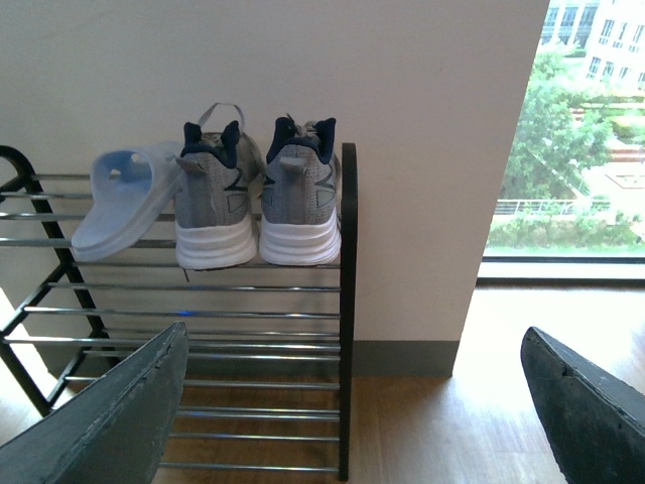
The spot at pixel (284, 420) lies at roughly 81.2 centimetres from the camera.
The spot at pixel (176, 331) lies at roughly 9.3 centimetres from the camera.
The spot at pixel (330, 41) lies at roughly 48.5 centimetres from the camera.
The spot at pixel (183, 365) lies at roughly 9.7 centimetres from the camera.
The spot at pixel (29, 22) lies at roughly 48.3 centimetres from the camera.
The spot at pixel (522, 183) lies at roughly 105.3 centimetres from the camera.
